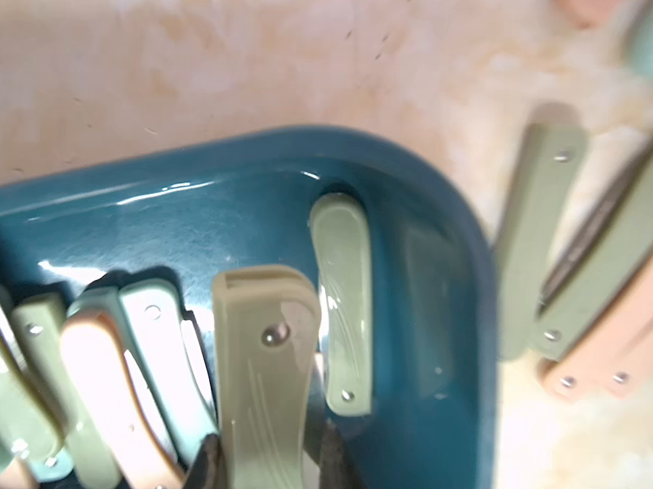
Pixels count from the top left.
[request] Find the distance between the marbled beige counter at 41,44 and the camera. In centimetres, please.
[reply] About 11.3 centimetres from the camera.
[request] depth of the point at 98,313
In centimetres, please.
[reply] 12.9 centimetres from the camera.
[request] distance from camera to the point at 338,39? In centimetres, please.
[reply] Around 13.4 centimetres.
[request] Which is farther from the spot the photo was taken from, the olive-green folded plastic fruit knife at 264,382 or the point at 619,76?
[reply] the point at 619,76
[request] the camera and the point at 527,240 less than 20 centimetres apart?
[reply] Yes.
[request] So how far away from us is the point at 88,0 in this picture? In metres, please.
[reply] It's about 0.113 metres away.
